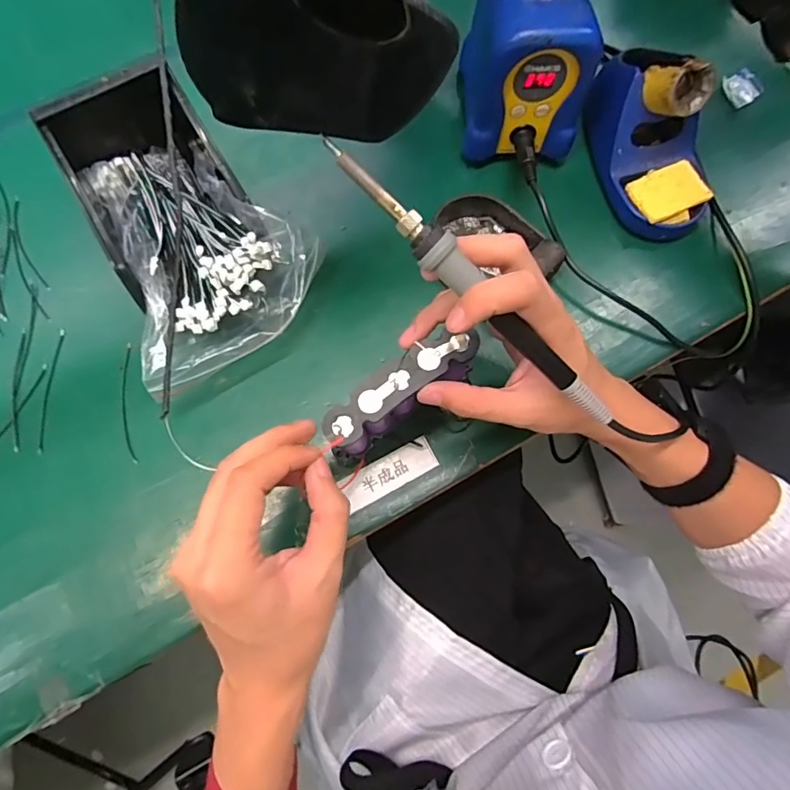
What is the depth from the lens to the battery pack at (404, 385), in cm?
33.2
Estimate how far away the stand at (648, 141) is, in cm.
41.3
